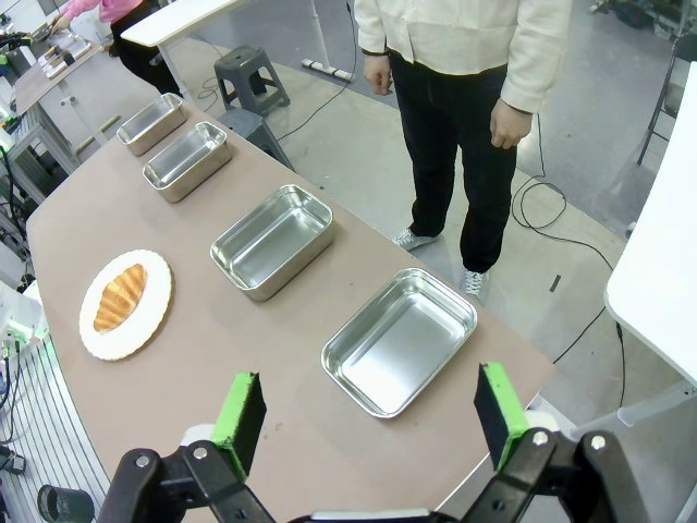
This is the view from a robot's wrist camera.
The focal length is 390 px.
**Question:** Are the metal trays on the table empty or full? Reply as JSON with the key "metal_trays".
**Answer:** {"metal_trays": "empty"}

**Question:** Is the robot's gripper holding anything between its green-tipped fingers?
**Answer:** No, there is nothing held between the gripper's fingers.

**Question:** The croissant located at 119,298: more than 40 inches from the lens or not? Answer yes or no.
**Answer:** No

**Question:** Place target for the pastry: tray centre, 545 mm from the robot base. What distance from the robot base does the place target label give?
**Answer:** 545 mm

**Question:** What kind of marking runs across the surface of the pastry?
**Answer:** It has ridged, diagonal stripes across its golden surface.

